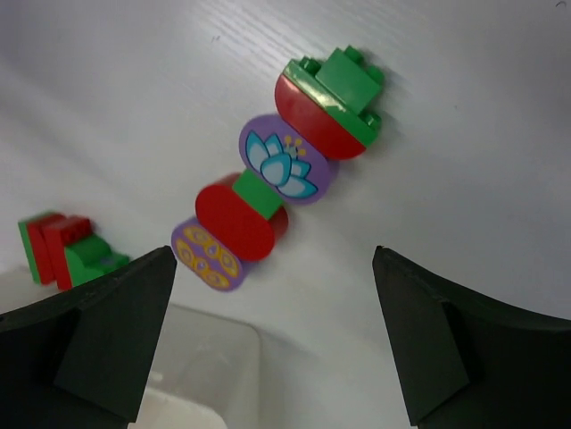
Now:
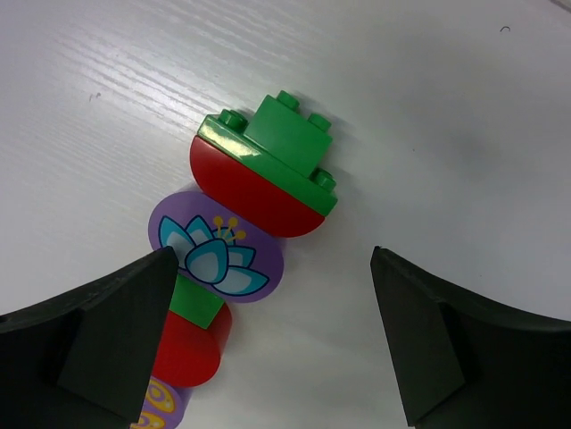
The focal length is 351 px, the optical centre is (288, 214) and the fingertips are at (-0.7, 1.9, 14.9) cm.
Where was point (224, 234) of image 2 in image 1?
[290, 150]
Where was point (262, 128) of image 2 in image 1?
[330, 73]
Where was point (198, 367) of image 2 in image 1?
[258, 247]
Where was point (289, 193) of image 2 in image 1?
[342, 126]
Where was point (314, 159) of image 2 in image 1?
[364, 102]
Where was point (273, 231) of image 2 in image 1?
[326, 152]
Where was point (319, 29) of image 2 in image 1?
out of view
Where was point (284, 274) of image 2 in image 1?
[331, 187]
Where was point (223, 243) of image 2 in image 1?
[289, 156]
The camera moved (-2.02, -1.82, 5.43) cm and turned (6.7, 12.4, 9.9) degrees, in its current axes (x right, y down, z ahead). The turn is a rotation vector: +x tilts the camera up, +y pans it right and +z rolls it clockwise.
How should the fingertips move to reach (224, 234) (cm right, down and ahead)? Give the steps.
Match in image 1: (290, 150)
Lens distortion: small
Corrected for the turn = (290, 150) rotated by (-6.7, -12.4, -9.9) degrees = (206, 198)
Parallax in y = 198 − 234 = -36 px
Pixels from centre = 198 − 214 = -16 px
Depth = (focal length × move down − pixels from centre × move ahead) / parallax = (351 × (-1.82) − (-16) × 5.43) / (-36) = (-638.82 − (-86.88)) / (-36) = -551.94 / (-36) = 15.3 cm
Right of the camera = (x − centre x) × depth / focal length = (224 − 288) × 15.3 / 351 = -2.8 cm
Down from the camera = (y − centre y) × depth / focal length = (234 − 214) × 15.3 / 351 = 0.9 cm
Offset = (right, down, depth) − fingertips = (-2.8, 0.9, 15.3) − (-0.7, 1.9, 14.9) = (-2.1, -1.0, 0.4) cm
Between the fingers? maybe
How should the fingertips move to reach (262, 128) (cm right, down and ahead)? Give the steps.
Match in image 1: (330, 73)
Lens distortion: small
Corrected for the turn = (330, 73) rotated by (-6.7, -12.4, -9.9) degrees = (233, 120)
Parallax in x = 233 − 262 = -29 px
Pixels from centre = 233 − 288 = -55 px
Depth = (focal length × move right − pixels from centre × move ahead) / parallax = (351 × (-2.02) − (-55) × 5.43) / (-29) = (-709.02 − (-298.65)) / (-29) = -410.37 / (-29) = 14.2 cm
Right of the camera = (x − centre x) × depth / focal length = (262 − 288) × 14.2 / 351 = -1.1 cm
Down from the camera = (y − centre y) × depth / focal length = (128 − 214) × 14.2 / 351 = -3.5 cm
Offset = (right, down, depth) − fingertips = (-1.1, -3.5, 14.2) − (-0.7, 1.9, 14.9) = (-0.4, -5.4, -0.7) cm
Between the fingers? no
